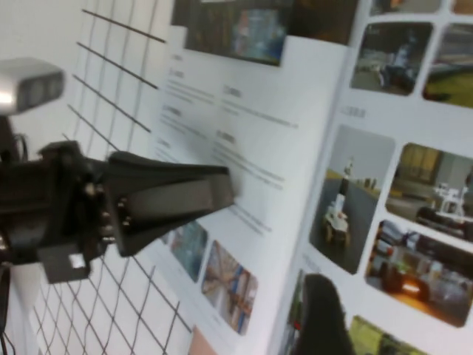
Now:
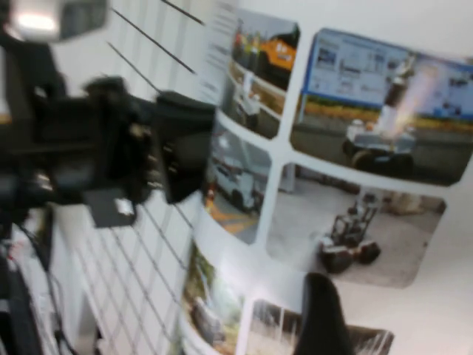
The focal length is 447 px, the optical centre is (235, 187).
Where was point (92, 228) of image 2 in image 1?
[49, 285]
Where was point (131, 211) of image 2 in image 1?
[84, 265]
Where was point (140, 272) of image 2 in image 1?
[97, 328]
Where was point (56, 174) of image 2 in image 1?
[11, 235]
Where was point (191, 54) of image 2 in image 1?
[146, 115]
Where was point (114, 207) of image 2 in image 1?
[68, 263]
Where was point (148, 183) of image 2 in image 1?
[104, 238]
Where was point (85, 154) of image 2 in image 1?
[40, 213]
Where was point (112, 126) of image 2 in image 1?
[67, 186]
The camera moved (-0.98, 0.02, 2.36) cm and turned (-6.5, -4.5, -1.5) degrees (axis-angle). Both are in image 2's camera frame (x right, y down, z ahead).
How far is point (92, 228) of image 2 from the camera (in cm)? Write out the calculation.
Same point in image 1: (49, 285)
Lens distortion: small
Without the rotation = (49, 285) rotated by (6.5, 4.5, 1.5) degrees = (90, 227)
Parallax in x = 90 − 92 = -2 px, too small to triangulate
Estimated depth ≈ 67.1 cm
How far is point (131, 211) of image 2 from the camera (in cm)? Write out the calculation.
Same point in image 1: (84, 265)
Lens distortion: small
Without the rotation = (84, 265) rotated by (6.5, 4.5, 1.5) degrees = (123, 209)
Parallax in x = 123 − 131 = -8 px, too small to triangulate
Estimated depth ≈ 24.1 cm
